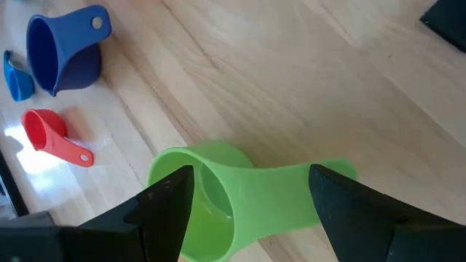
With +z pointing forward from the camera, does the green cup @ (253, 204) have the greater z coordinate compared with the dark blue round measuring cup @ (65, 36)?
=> No.
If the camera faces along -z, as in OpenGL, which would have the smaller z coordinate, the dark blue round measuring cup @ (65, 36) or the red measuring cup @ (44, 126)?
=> The red measuring cup.
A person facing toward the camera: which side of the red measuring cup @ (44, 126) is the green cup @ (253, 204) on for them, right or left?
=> Left.
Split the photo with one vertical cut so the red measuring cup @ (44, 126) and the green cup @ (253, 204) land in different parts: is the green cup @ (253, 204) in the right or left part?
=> Right.
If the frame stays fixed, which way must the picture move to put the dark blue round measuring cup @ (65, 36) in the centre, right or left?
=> Right.
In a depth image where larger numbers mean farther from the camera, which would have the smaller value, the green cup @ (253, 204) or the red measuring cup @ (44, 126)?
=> The green cup.
